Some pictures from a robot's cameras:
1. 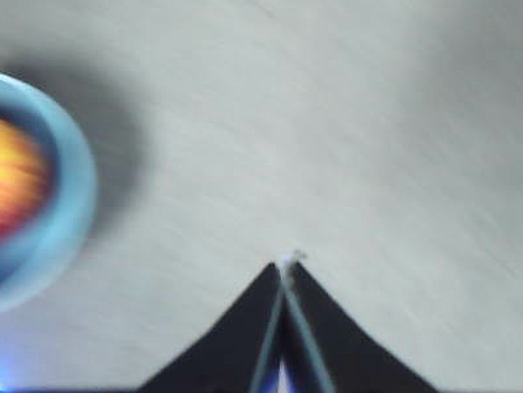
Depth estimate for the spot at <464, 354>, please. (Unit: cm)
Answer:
34.9
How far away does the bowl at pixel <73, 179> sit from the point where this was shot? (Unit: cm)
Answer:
33.4
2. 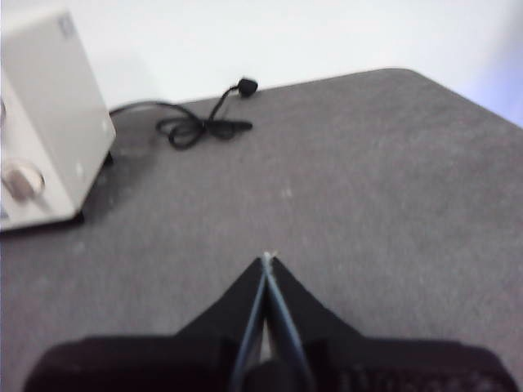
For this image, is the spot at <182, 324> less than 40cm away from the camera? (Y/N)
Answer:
Y
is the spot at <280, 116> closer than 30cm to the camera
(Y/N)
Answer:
N
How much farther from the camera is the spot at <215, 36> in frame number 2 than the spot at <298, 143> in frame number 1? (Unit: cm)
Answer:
33.7
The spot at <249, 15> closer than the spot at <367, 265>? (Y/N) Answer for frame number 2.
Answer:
N
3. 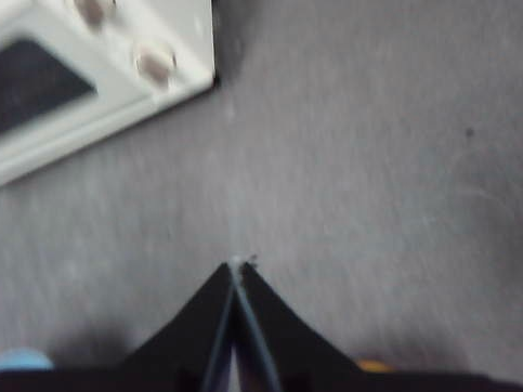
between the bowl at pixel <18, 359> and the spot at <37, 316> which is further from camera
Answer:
spot at <37, 316>
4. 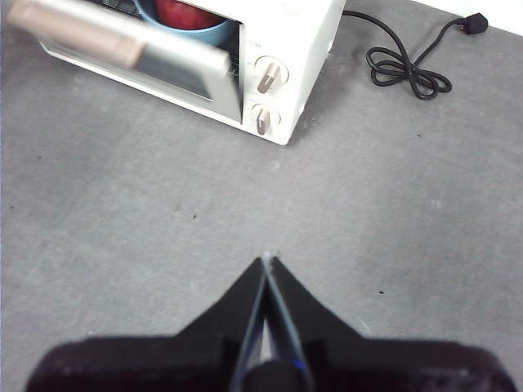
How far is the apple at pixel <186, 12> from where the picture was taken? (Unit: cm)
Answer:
38.4
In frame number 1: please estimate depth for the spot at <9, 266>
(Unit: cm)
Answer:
32.7
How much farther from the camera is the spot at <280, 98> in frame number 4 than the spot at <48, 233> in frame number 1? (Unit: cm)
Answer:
7.8
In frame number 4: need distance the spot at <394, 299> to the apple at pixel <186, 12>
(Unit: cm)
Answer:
40.3
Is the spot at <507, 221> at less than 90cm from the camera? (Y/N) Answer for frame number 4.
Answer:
Y
